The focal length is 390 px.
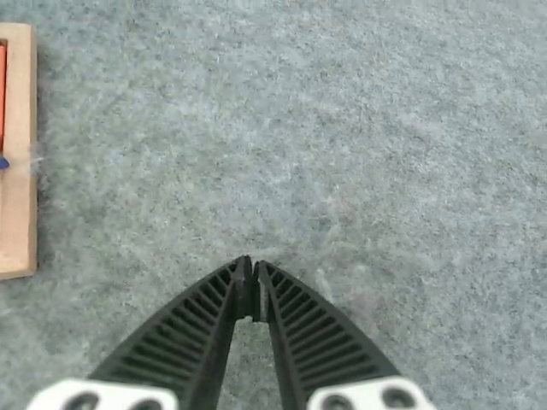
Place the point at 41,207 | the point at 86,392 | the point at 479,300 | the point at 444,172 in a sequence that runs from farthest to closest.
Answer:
the point at 444,172, the point at 479,300, the point at 41,207, the point at 86,392

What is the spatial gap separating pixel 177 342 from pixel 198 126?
0.13 metres

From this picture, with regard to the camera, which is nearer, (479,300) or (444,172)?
(479,300)

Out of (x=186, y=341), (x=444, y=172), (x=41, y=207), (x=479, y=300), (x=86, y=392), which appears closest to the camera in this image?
(x=86, y=392)

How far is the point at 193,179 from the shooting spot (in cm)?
18.7

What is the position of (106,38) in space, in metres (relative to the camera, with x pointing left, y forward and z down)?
(0.087, 0.207, -0.086)

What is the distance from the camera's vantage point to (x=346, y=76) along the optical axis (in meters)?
0.23

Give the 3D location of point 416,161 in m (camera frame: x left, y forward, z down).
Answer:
(-0.084, 0.221, -0.022)

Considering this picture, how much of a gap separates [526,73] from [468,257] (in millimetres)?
157

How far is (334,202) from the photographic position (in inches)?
7.84

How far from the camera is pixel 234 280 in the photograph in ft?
0.40

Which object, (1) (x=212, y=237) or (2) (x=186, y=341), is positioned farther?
(1) (x=212, y=237)

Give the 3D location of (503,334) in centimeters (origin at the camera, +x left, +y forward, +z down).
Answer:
(-11.5, 19.1, 6.6)

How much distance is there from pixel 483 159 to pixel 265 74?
0.454ft

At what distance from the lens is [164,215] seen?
0.18 metres

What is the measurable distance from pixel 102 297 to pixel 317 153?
0.12 metres

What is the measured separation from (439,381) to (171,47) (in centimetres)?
21.4

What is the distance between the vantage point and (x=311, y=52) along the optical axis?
0.24 m

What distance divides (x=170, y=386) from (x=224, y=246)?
96 mm

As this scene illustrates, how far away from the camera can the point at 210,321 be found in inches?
4.23

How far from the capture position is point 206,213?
0.18m

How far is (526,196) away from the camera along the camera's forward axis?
228 mm

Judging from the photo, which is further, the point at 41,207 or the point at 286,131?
the point at 286,131
